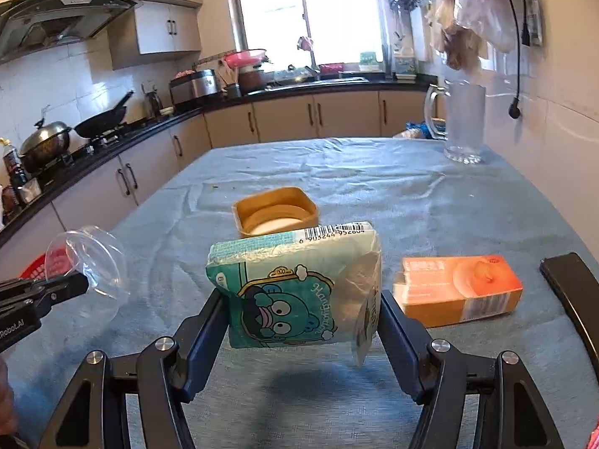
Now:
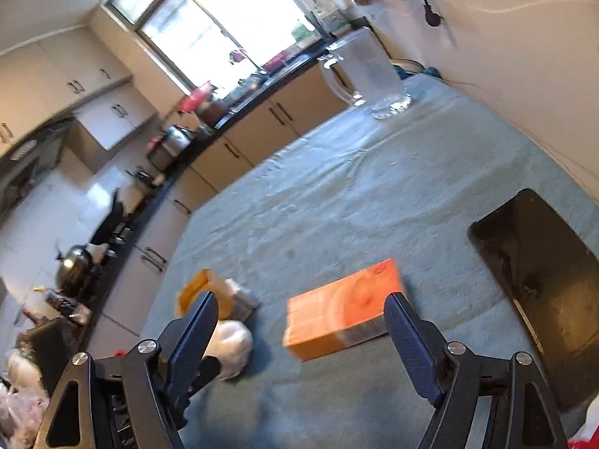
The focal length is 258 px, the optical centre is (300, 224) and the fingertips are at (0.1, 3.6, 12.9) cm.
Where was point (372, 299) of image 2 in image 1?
[495, 279]
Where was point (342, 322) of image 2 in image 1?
[472, 292]
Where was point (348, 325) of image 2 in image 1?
[478, 295]
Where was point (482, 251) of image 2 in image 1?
[551, 279]
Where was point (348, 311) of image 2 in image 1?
[475, 283]
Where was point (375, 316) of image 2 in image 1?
[502, 293]
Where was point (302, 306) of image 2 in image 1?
[420, 269]
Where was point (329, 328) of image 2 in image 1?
[458, 294]
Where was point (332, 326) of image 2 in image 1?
[462, 293]
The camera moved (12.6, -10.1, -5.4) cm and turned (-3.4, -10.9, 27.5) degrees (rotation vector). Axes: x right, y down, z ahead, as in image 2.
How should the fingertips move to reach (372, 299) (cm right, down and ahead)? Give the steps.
Same point in image 1: (495, 279)
Lens distortion: too large to triangulate
Depth ≈ 17.7 cm
Right of the camera ≈ 5.2 cm
Down from the camera ≈ 5.4 cm
Offset = (right, down, depth) - fingertips = (5.2, 5.4, 17.7) - (0.1, 3.6, 12.9) = (5.1, 1.8, 4.8) cm
Between the fingers? no
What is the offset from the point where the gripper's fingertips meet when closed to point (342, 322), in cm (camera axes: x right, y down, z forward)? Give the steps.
Same point in image 1: (472, 292)
Lens distortion: too large to triangulate
Depth ≈ 17.9 cm
Right of the camera ≈ 3.2 cm
Down from the camera ≈ 7.3 cm
Offset = (right, down, depth) - fingertips = (3.2, 7.3, 17.9) - (0.1, 3.6, 12.9) = (3.1, 3.7, 5.0) cm
Between the fingers? no
